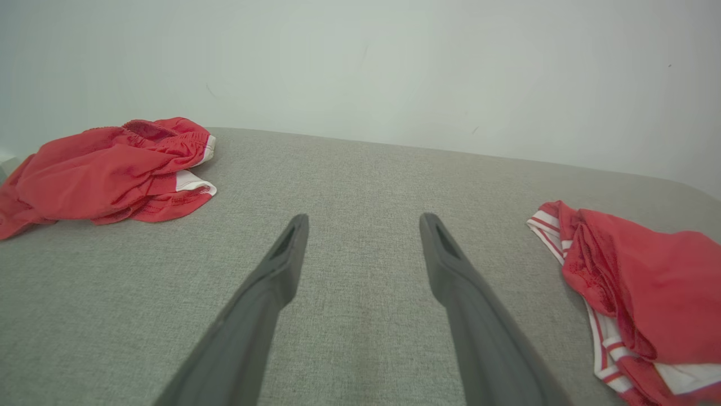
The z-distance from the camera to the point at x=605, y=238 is 8.9 inches.
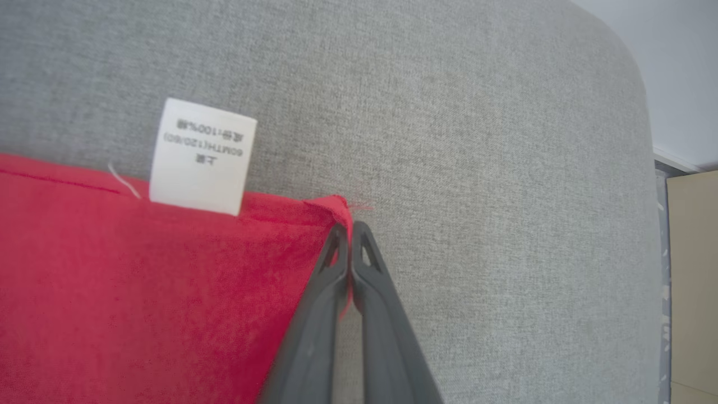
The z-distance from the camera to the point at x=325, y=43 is 4.8 inches.
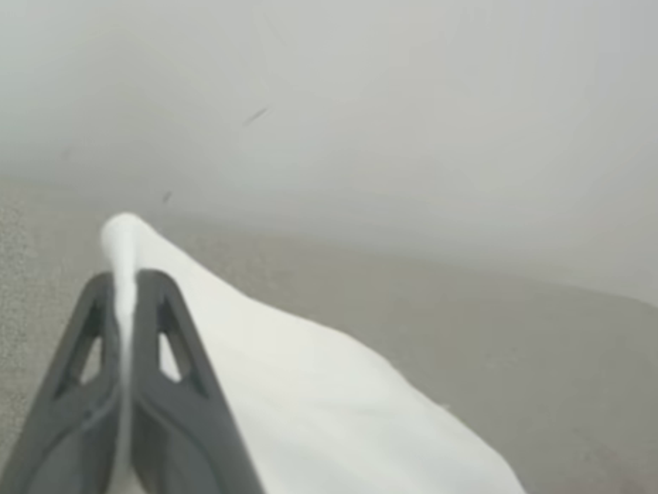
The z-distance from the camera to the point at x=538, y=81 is 24.2 inches.
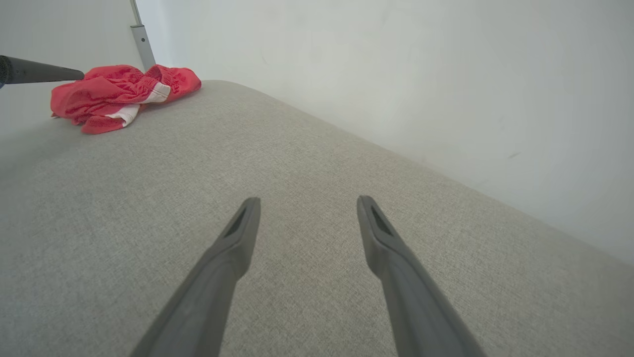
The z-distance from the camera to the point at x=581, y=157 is 12.1 inches.
